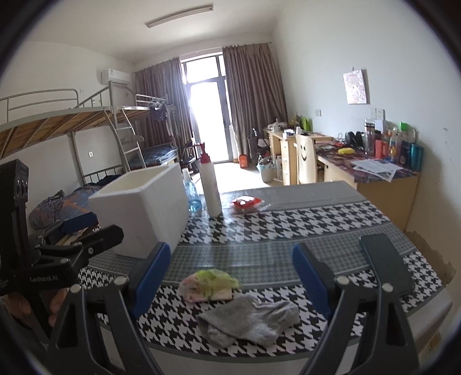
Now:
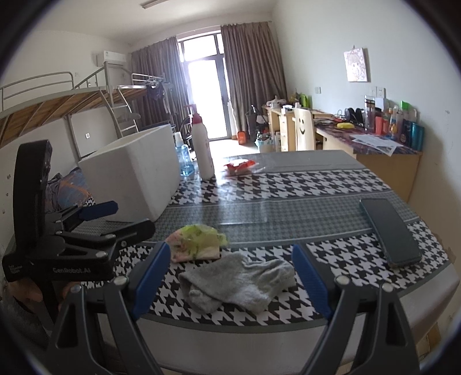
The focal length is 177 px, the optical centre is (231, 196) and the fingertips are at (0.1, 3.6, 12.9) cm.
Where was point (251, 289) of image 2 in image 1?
[261, 327]
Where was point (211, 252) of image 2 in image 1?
[224, 294]
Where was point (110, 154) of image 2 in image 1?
[123, 197]
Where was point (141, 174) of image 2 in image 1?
[154, 218]
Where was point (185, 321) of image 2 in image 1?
[204, 354]
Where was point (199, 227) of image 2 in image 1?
[213, 272]
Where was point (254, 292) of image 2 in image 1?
[265, 329]
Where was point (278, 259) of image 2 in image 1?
[285, 300]
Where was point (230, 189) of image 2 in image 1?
[238, 228]
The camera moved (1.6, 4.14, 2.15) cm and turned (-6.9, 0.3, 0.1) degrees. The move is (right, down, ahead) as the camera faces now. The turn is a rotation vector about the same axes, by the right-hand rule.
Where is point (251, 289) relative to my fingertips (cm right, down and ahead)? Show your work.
Match in image 1: (261, 327)
Lens distortion: too large to triangulate
Estimated depth: about 17.2 cm
Right of the camera: about 2.2 cm
Down from the camera: about 10.1 cm
Offset = (right, down, depth) - fingertips = (2.2, 10.1, 17.2) - (0.1, 3.6, 12.9) = (2.1, 6.5, 4.3) cm
Is that point where the fingertips would close? no
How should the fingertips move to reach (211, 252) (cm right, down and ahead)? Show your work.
Match in image 1: (224, 294)
Lens distortion: too large to triangulate
Estimated depth: about 22.9 cm
Right of the camera: about -2.7 cm
Down from the camera: about 7.5 cm
Offset = (right, down, depth) - fingertips = (-2.7, 7.5, 22.9) - (0.1, 3.6, 12.9) = (-2.8, 3.9, 10.0) cm
Is that point where the fingertips would close? no
